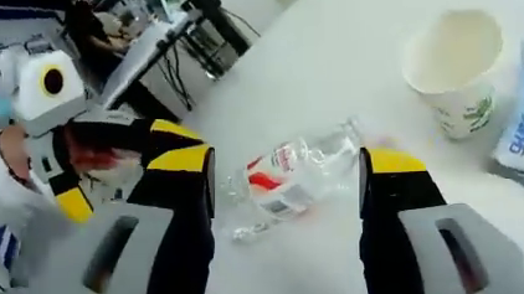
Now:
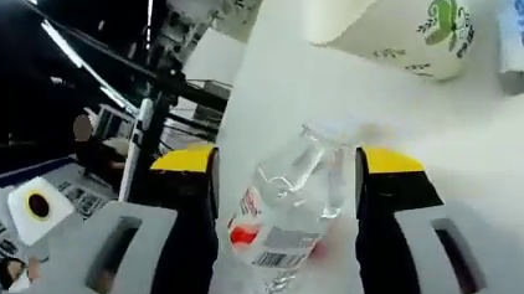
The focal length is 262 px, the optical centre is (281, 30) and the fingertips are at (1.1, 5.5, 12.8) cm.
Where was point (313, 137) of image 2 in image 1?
[351, 130]
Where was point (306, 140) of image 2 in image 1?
[342, 129]
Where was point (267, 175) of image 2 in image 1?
[308, 146]
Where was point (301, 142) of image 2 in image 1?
[336, 128]
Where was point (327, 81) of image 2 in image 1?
[363, 86]
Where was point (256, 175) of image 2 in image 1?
[297, 141]
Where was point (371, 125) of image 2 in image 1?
[388, 139]
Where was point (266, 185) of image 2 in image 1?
[305, 153]
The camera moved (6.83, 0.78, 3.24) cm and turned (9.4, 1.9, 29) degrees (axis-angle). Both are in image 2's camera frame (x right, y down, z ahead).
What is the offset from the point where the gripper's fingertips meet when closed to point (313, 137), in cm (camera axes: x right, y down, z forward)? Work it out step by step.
Same point in image 1: (351, 130)
Lens distortion: too large to triangulate
Estimated depth ≈ 13.9 cm
Right of the camera ≈ 1.8 cm
Down from the camera ≈ 6.1 cm
From the fingertips = (right, down, depth) - fingertips = (1.8, 6.1, 13.9) - (1.1, 5.5, 12.8) = (0.7, 0.6, 1.1) cm
Between the fingers? maybe
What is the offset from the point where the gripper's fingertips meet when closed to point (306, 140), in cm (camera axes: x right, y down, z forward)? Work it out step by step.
Same point in image 1: (342, 129)
Lens distortion: too large to triangulate
Estimated depth ≈ 14.0 cm
Right of the camera ≈ 1.4 cm
Down from the camera ≈ 6.3 cm
From the fingertips = (right, down, depth) - fingertips = (1.4, 6.3, 14.0) - (1.1, 5.5, 12.8) = (0.3, 0.8, 1.2) cm
Between the fingers? maybe
